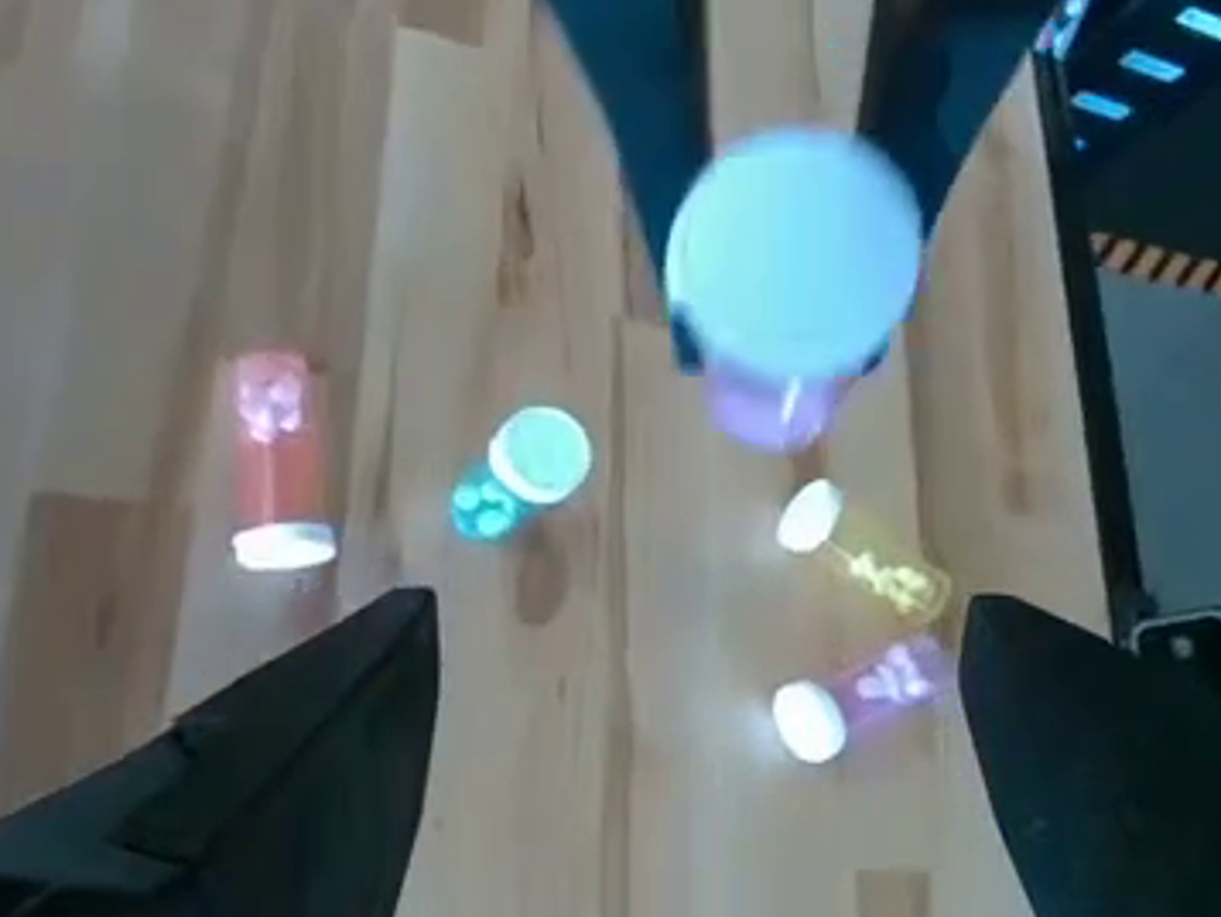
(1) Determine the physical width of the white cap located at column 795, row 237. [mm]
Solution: Just about 27 millimetres.
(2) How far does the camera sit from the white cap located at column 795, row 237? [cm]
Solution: It's about 11.9 centimetres away.
